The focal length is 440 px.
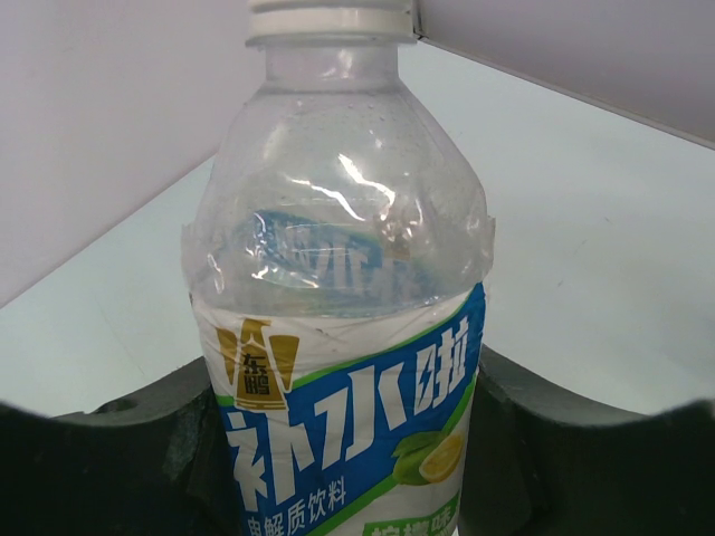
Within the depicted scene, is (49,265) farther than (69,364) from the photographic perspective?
Yes

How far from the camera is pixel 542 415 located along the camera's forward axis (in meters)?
0.07

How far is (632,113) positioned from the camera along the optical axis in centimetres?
58.5

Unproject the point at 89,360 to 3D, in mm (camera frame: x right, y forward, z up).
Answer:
(-343, 547, -112)

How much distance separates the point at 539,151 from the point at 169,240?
534 mm

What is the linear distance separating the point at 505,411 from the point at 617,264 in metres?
0.47

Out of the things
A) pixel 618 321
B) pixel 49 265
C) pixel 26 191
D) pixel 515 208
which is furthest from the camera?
pixel 49 265

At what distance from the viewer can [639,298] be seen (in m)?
0.44

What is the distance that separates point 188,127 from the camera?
0.69m

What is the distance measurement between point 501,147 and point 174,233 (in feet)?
1.58

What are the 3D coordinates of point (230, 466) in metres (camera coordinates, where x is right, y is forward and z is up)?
(-0.027, 0.090, -0.040)

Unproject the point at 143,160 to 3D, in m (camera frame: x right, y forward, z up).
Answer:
(-0.335, 0.666, 0.171)

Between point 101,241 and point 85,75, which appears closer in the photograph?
point 85,75

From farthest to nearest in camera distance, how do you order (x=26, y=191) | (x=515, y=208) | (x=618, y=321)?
(x=26, y=191), (x=515, y=208), (x=618, y=321)

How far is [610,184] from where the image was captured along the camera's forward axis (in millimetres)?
528

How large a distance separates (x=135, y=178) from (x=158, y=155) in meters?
0.05

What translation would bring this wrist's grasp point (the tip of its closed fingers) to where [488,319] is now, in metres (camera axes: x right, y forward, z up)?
(0.138, 0.316, -0.034)

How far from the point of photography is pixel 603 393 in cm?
40.2

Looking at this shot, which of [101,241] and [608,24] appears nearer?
[608,24]

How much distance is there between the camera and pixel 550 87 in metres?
0.65

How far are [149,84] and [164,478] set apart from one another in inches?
26.90

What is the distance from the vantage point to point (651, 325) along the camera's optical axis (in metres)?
0.43

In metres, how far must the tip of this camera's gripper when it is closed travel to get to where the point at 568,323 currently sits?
0.37

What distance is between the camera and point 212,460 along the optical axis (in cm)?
8.3

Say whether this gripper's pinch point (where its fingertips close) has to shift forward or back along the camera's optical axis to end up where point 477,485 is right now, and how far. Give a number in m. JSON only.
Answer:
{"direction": "back", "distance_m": 0.051}

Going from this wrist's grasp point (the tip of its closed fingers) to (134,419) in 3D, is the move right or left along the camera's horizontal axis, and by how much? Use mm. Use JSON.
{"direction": "left", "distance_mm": 31}

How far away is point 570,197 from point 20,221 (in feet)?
2.38
